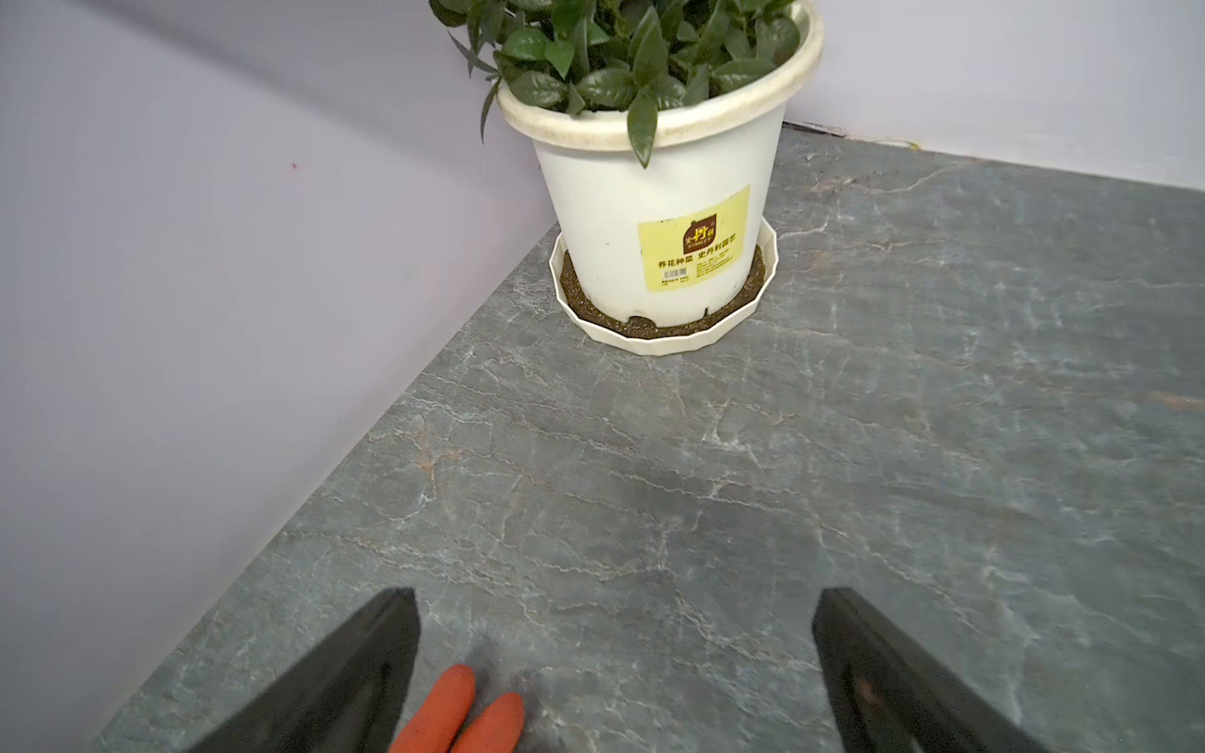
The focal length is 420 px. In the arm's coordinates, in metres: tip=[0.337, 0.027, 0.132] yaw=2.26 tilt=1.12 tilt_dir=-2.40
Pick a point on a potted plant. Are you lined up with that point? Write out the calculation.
Potted plant: at (659, 247)
Spot straight below the gripper: (638, 661)
Gap right in the image ≈ 0.025 m
Gap up in the image ≈ 0.172 m
Image right, in the arm's axes = (cos(yaw), sin(yaw)) = (cos(2.26), sin(2.26)) = (-0.636, 0.772)
Image up, in the arm's axes = (-sin(yaw), cos(yaw)) = (-0.772, -0.636)
Move = gap right * image right + gap up * image up = 0.025 * (-0.636, 0.772) + 0.172 * (-0.772, -0.636) = (-0.149, -0.090) m
Target = tip + move = (0.337, 0.027) + (-0.149, -0.090) = (0.188, -0.063) m
Distance to move = sqrt((-0.149)^2 + (-0.090)^2) = 0.174 m
Lined up (within 0.02 m)? 0.174 >= 0.02, so no
